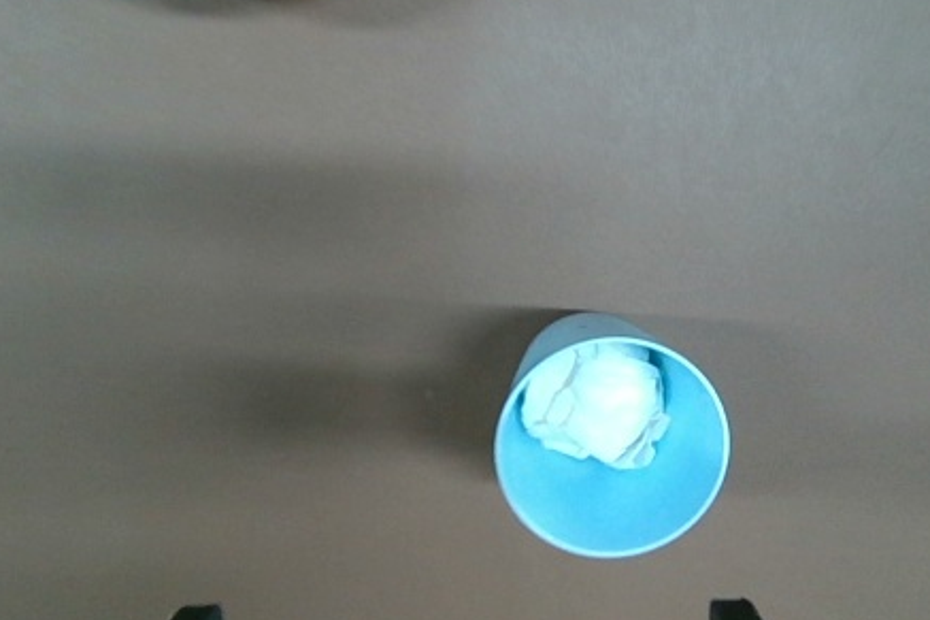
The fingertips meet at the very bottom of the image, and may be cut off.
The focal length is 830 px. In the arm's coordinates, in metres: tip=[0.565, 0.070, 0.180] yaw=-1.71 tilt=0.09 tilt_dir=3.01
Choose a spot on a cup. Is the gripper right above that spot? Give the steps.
Cup: pixel (592, 510)
Where the gripper would land: (493, 364)
Offset right in the picture ≈ 0.037 m
Offset up in the picture ≈ -0.041 m
Picture right, in the arm's axes = (cos(yaw), sin(yaw)) = (cos(-1.71), sin(-1.71)) = (-0.139, -0.990)
Picture up, in the arm's axes = (-sin(yaw), cos(yaw)) = (0.990, -0.139)
Move = offset right · picture right + offset up · picture up = 0.037 · (-0.139, -0.990) + (-0.041) · (0.990, -0.139) = (-0.046, -0.031) m
Goal = tip + move = (0.565, 0.070) + (-0.046, -0.031) = (0.519, 0.039) m
Length of the move = √((-0.046)² + (-0.031)²) = 0.055 m
Lined up (within 0.02 m)? 0.055 ≥ 0.02, so no
